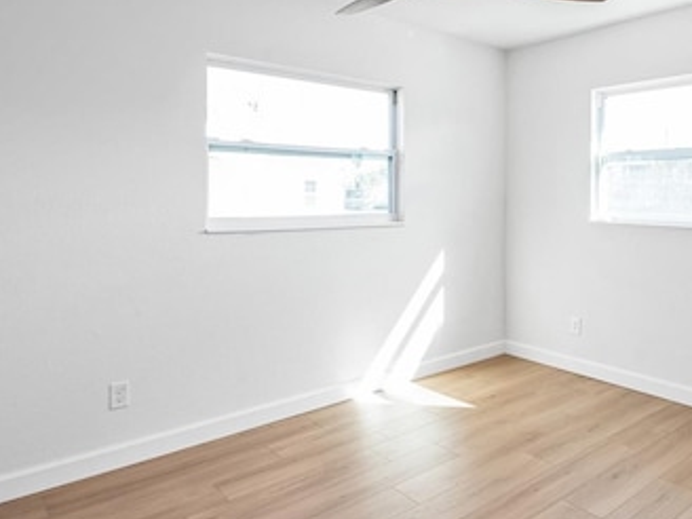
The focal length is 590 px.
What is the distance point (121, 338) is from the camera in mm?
3125

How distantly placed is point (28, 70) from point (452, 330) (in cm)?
292

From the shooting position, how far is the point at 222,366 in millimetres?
3406

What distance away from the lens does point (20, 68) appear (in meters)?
2.78

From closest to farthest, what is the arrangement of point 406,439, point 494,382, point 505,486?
point 505,486 < point 406,439 < point 494,382

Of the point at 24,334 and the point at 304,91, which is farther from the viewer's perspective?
the point at 304,91

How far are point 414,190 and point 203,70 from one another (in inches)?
60.4

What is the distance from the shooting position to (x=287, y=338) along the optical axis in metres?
3.59

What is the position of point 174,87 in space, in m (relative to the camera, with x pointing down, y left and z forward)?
(-0.87, 0.82, 3.11)

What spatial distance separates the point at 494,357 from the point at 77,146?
10.2ft

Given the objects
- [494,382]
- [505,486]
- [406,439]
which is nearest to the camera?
[505,486]

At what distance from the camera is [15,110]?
110 inches

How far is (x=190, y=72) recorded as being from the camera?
3.14 m

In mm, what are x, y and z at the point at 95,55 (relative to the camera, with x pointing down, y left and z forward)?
(-942, 1097, 2915)

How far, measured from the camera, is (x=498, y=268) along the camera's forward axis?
178 inches

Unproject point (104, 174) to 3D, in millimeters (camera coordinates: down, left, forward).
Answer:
(-412, 1062, 3000)

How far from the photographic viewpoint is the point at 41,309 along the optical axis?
294cm

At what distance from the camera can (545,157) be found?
4137 mm

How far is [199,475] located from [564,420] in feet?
6.10

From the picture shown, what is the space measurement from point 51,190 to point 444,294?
2.43 m

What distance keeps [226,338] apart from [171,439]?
0.52m

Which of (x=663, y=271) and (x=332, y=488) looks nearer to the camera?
(x=332, y=488)

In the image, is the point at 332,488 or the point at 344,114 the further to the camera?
the point at 344,114
